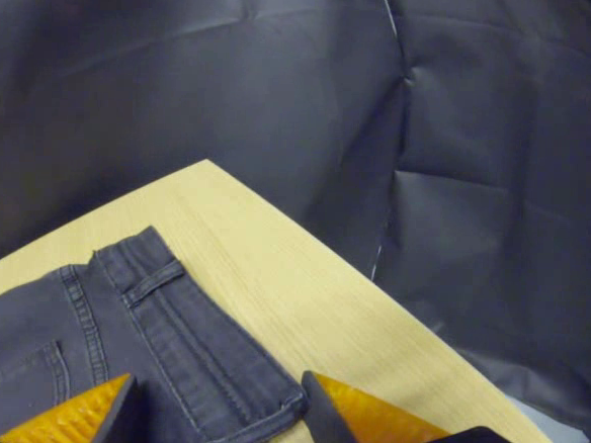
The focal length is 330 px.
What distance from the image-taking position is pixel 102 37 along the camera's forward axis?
260 millimetres

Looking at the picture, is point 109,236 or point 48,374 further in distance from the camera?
point 109,236

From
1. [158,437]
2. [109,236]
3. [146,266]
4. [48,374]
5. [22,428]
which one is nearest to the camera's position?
[22,428]

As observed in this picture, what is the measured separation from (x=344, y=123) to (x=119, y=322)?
0.466m

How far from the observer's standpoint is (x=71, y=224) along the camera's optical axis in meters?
0.343

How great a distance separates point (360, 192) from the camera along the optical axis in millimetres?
621

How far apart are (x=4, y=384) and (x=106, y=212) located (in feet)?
0.873

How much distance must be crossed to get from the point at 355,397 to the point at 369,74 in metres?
0.525

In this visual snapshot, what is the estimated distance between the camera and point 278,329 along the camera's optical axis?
7.43 inches

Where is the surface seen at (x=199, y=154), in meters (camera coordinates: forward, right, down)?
(0.418, -0.125, -0.105)

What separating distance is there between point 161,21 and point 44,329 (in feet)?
1.250

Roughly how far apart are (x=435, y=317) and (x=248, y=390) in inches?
30.10

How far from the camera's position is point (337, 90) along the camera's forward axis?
47.6 cm

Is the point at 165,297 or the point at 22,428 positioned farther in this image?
the point at 165,297

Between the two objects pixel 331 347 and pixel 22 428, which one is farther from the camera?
pixel 331 347

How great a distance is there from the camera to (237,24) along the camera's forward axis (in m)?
0.339

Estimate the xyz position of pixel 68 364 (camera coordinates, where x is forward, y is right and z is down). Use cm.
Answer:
(15.0, -14.0, 10.3)

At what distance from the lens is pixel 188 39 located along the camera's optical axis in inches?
12.64

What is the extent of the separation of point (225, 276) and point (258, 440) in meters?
0.140

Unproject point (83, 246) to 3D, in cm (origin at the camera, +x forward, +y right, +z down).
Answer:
(29.5, -22.6, 2.7)

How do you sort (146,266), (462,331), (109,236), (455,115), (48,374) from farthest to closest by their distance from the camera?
(462,331) → (455,115) → (109,236) → (146,266) → (48,374)

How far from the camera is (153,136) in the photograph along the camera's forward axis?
369 millimetres

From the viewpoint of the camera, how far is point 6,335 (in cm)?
15.9
